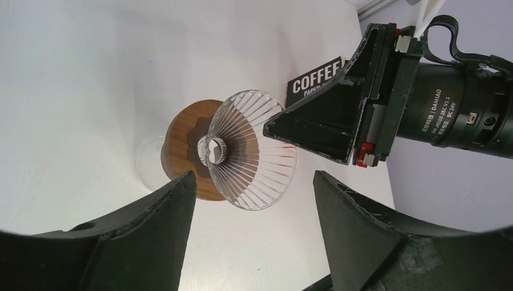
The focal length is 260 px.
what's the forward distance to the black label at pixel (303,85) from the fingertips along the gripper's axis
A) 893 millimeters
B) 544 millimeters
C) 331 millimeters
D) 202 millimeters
C)
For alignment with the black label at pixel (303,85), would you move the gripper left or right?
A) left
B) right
B)
